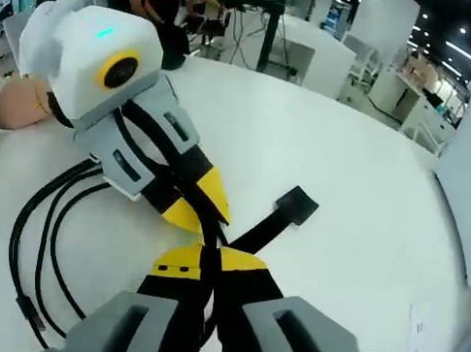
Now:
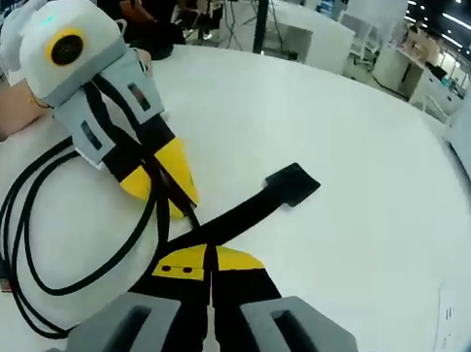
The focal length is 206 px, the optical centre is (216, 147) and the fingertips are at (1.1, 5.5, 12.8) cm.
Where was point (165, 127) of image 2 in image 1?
[204, 157]
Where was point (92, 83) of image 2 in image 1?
[120, 109]
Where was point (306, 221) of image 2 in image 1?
[307, 238]
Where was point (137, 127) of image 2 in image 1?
[176, 157]
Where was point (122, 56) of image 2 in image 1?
[157, 82]
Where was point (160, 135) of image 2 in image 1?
[200, 165]
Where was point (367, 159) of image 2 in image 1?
[360, 187]
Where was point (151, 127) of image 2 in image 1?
[191, 157]
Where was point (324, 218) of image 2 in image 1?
[322, 237]
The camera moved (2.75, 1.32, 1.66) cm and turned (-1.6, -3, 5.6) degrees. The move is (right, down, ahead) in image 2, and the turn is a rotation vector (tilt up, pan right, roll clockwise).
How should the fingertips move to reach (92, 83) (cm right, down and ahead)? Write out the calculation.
In image 1: (120, 109)
Lens distortion: too large to triangulate
Depth by eye ≈ 14.1 cm
Right of the camera ≈ -10.2 cm
Down from the camera ≈ -5.2 cm
From the fingertips = (right, down, depth) − fingertips = (-10.2, -5.2, 14.1) − (1.1, 5.5, 12.8) = (-11.3, -10.7, 1.3) cm
If I closed now, would that point be between the fingertips? no
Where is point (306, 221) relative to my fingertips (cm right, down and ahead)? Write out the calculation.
In image 1: (307, 238)
Lens distortion: too large to triangulate
Depth by eye ≈ 14.6 cm
Right of the camera ≈ 7.1 cm
Down from the camera ≈ 5.9 cm
From the fingertips = (right, down, depth) − fingertips = (7.1, 5.9, 14.6) − (1.1, 5.5, 12.8) = (6.0, 0.4, 1.8) cm
If I closed now, would that point be between the fingertips? no
